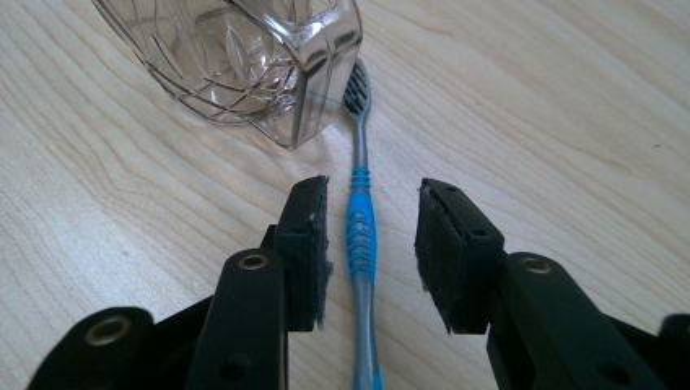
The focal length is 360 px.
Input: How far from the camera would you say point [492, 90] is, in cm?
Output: 18.2
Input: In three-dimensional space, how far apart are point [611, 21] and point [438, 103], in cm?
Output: 12.1
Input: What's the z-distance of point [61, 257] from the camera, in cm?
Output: 14.4
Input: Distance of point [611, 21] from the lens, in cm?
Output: 20.2
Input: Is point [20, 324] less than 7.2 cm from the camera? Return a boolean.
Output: false
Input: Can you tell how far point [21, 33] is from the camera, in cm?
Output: 17.0
